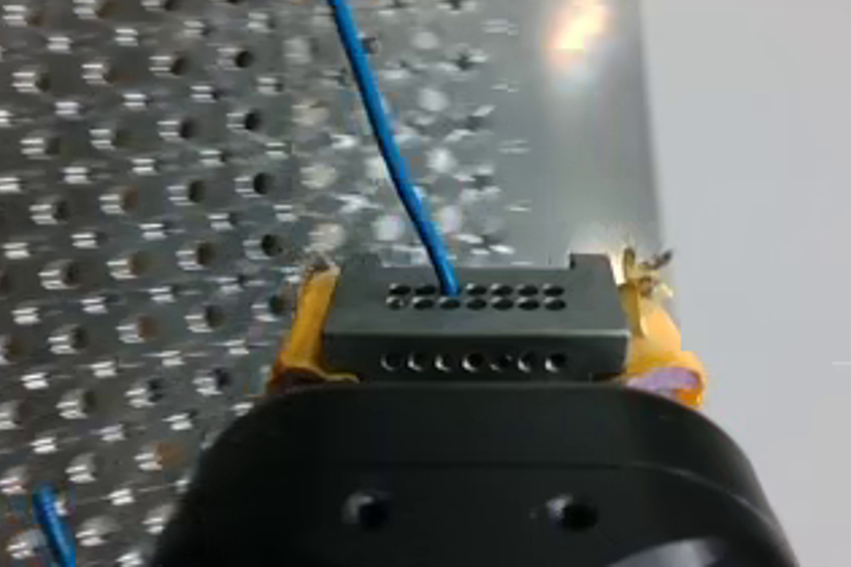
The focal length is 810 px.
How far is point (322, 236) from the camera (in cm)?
26.3
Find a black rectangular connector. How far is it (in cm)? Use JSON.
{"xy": [533, 322], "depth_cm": 11.1}
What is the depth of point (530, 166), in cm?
27.9
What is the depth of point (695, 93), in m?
0.303
